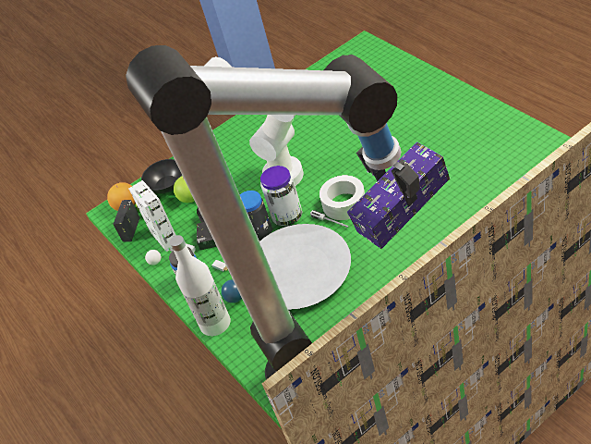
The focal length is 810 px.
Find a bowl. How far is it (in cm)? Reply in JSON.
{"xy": [162, 176], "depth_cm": 234.5}
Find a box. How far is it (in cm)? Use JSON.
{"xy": [390, 201], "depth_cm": 156.3}
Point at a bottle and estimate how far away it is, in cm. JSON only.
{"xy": [199, 290], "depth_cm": 180.5}
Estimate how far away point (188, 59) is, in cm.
441.8
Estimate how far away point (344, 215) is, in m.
2.08
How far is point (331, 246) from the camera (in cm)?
202.5
